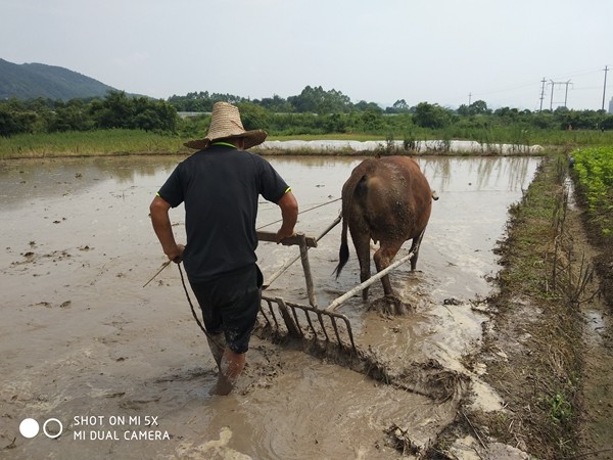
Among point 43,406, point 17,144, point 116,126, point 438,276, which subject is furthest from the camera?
point 116,126

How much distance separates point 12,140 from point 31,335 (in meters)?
22.7

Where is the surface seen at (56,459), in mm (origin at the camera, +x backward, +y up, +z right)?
(-2623, -1254, -1366)

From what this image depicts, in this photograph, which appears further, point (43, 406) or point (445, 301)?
point (445, 301)

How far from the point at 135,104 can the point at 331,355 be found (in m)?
29.3

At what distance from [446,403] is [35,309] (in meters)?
4.00

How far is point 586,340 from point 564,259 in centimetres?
201

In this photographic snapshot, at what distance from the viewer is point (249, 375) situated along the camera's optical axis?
3449mm

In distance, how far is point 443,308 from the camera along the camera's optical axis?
4824 mm

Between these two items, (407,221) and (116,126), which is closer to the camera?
(407,221)

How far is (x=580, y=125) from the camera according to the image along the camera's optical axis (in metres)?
35.0

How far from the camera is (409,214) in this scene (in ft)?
15.3

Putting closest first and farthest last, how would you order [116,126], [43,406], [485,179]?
1. [43,406]
2. [485,179]
3. [116,126]

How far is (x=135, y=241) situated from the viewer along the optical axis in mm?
7371

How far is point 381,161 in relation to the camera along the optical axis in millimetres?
4809

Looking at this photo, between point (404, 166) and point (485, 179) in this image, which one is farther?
point (485, 179)

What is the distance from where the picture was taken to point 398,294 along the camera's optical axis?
518 cm

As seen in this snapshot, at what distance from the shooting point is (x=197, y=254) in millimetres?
2756

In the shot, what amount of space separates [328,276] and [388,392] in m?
2.66

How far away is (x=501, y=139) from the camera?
21.2 meters

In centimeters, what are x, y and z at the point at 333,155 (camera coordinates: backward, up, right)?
(-2084, 322, 118)

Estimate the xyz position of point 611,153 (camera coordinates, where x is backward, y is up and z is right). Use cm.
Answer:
(-1198, 190, 761)

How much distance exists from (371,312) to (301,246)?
1657 mm
